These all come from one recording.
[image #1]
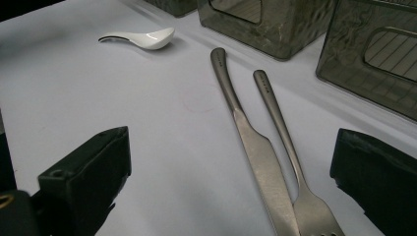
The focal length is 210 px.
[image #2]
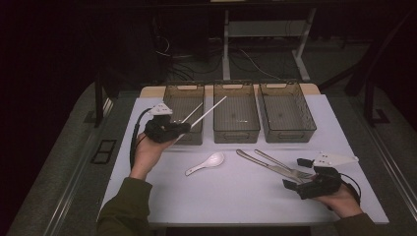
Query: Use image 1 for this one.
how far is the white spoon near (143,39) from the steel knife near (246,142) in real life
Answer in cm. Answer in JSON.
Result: {"result_cm": 20.4}
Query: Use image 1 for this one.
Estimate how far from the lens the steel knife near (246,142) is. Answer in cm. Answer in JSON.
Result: {"result_cm": 16.9}
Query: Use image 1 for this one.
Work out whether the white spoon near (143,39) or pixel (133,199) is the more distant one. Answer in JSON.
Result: {"result": "white spoon near (143,39)"}
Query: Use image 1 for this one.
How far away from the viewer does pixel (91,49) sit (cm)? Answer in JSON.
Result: {"result_cm": 30.8}
